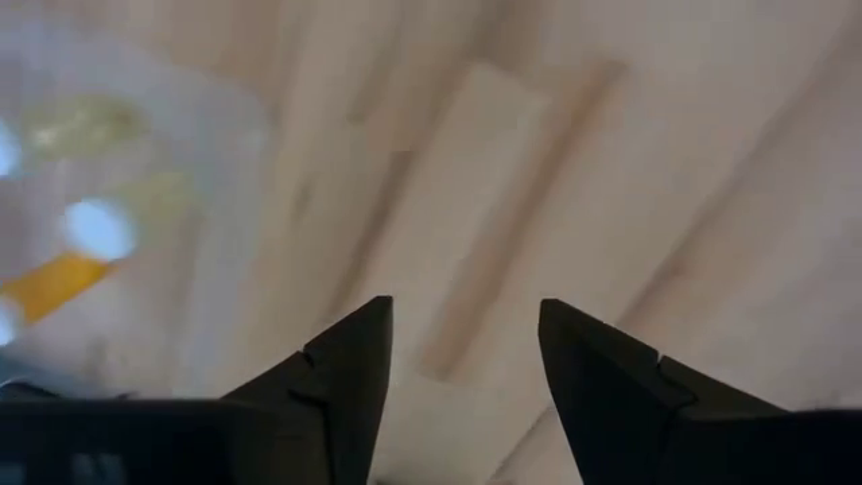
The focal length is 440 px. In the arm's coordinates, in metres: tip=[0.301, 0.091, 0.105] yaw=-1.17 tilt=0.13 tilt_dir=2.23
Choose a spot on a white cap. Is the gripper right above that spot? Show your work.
White cap: pixel (100, 231)
Spot straight below the gripper: (484, 196)
Gap right in the image ≈ -0.148 m
Gap up in the image ≈ 0.001 m
Image right, in the arm's axes = (cos(yaw), sin(yaw)) = (cos(-1.17), sin(-1.17)) = (0.390, -0.921)
Image up, in the arm's axes = (-sin(yaw), cos(yaw)) = (0.921, 0.390)
Move = gap right × image right + gap up × image up = -0.148 × (0.390, -0.921) + 0.001 × (0.921, 0.390) = (-0.057, 0.137) m
Goal = tip + move = (0.301, 0.091) + (-0.057, 0.137) = (0.244, 0.228) m
Distance to move = √((-0.057)² + 0.137²) = 0.148 m
Lined up (within 0.02 m)? 0.148 ≥ 0.02, so no
